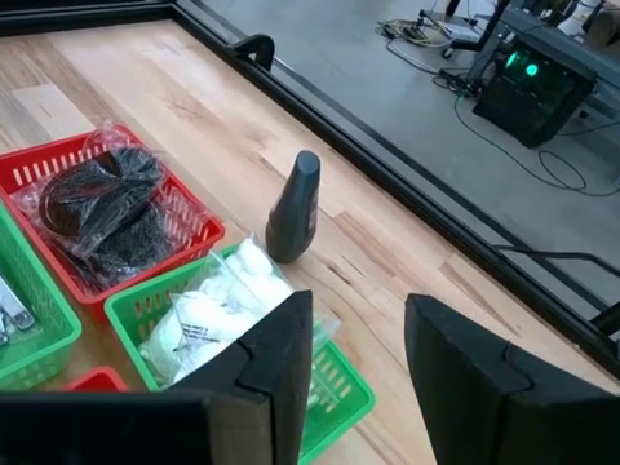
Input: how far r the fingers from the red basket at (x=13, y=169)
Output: 13.0in
